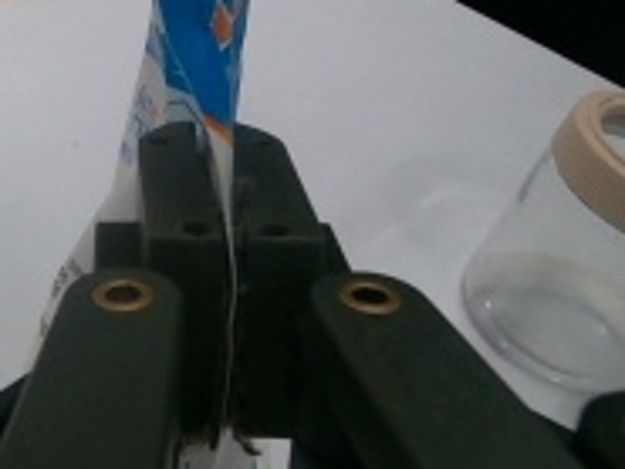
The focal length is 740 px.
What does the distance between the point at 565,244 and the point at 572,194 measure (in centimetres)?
1.9

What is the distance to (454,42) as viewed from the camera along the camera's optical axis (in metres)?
0.53

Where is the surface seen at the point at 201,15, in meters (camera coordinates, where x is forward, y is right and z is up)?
(0.101, -0.016, 0.031)

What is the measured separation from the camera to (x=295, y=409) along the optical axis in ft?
0.29

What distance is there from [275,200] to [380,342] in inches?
1.16

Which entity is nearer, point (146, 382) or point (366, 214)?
point (146, 382)

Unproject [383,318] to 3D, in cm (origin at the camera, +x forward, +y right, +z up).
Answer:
(7.7, 0.7, -0.8)

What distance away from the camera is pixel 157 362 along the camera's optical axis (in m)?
0.07

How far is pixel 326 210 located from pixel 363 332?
27.7 centimetres

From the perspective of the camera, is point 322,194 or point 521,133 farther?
point 521,133

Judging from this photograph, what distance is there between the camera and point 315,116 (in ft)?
1.34

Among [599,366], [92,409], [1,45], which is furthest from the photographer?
[1,45]

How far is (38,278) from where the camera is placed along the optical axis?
0.27 meters

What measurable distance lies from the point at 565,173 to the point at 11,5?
0.31 meters

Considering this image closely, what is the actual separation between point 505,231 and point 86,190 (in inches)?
6.85

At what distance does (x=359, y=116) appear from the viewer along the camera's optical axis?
1.381 ft

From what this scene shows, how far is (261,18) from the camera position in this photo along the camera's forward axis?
47.4cm

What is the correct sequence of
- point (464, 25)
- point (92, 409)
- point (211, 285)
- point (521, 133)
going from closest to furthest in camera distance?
1. point (92, 409)
2. point (211, 285)
3. point (521, 133)
4. point (464, 25)

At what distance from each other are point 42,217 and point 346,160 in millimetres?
162

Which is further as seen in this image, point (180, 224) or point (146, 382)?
point (180, 224)

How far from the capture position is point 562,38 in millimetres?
1117

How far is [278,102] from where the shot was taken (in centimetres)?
40.7

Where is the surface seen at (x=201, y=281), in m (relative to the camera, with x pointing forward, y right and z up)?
(0.085, -0.013, -0.005)
